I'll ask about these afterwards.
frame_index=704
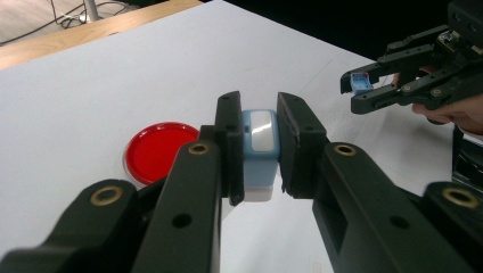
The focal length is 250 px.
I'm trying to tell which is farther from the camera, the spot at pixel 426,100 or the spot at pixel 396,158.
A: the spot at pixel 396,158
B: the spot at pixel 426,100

A: the spot at pixel 396,158

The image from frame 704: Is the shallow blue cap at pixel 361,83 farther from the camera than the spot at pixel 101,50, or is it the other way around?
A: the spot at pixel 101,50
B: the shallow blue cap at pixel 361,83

A: the spot at pixel 101,50

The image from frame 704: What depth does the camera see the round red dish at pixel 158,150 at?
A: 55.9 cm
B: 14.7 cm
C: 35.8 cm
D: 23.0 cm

D: 23.0 cm

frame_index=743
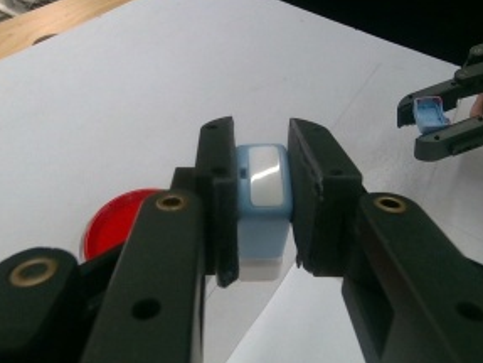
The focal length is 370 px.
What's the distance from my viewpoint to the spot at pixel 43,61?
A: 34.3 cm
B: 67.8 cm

A: 34.3 cm

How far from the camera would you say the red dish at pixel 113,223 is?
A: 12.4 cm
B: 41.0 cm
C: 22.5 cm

C: 22.5 cm

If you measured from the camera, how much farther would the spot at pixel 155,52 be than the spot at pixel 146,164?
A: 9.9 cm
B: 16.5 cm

A: 9.9 cm

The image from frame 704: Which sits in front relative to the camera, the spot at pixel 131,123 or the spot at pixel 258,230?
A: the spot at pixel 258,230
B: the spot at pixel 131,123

A: the spot at pixel 258,230

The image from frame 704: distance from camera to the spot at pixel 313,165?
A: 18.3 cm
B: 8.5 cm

B: 8.5 cm

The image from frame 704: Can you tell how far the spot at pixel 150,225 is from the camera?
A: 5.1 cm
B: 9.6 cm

A: 5.1 cm

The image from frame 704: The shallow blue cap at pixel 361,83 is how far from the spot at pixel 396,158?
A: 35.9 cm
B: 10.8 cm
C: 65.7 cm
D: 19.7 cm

B: 10.8 cm

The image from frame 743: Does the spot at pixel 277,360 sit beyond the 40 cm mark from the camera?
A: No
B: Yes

A: No

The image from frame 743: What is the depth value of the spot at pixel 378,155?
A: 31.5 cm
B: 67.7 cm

A: 31.5 cm

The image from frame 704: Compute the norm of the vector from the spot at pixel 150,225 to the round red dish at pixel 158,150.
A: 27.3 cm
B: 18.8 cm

B: 18.8 cm

